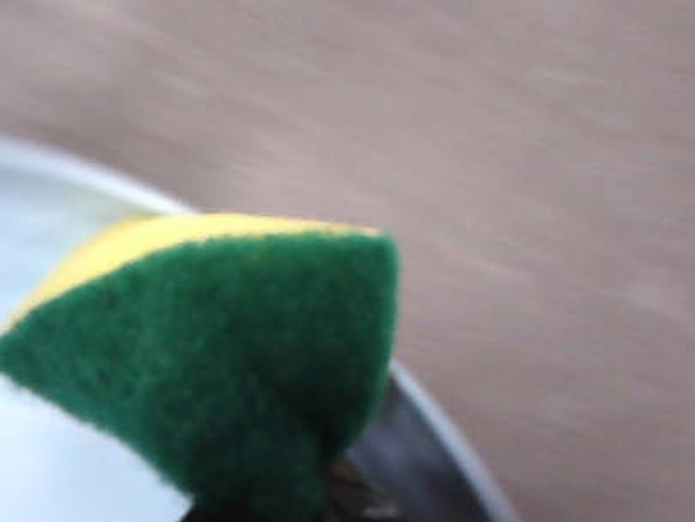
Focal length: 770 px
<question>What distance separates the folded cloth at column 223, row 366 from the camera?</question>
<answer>I'd say 9.1 cm.</answer>
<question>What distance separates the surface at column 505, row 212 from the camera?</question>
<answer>I'd say 39.0 cm.</answer>
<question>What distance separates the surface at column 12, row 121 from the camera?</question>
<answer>I'd say 36.5 cm.</answer>
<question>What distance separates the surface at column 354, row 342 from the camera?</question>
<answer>I'd say 9.6 cm.</answer>
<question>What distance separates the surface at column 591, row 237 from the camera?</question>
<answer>I'd say 39.1 cm.</answer>
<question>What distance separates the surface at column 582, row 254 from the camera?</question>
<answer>I'd say 38.5 cm.</answer>
